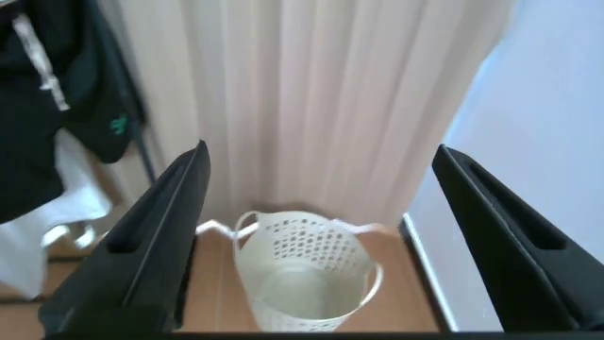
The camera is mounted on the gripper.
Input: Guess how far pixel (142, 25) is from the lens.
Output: 76.4 cm.
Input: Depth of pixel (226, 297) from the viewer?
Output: 113.9 cm.
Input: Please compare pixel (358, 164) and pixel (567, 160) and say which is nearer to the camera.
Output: Pixel (567, 160).
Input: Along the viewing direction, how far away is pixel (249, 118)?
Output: 98.8 cm.
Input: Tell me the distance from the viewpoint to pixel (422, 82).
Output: 94.8 cm.
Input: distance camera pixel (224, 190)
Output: 119.7 cm.
